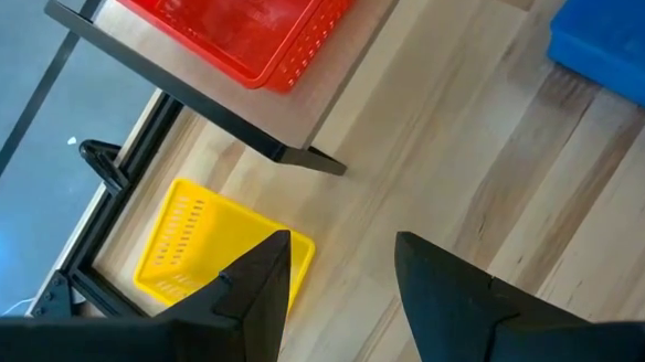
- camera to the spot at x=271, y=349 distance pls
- It's roughly 78 millimetres from the lens.
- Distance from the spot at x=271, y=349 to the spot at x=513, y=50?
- The distance is about 368 millimetres.
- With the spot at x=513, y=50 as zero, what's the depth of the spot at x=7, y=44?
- It's 1307 millimetres deeper.
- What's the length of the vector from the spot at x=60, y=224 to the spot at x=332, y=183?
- It's about 1601 millimetres.
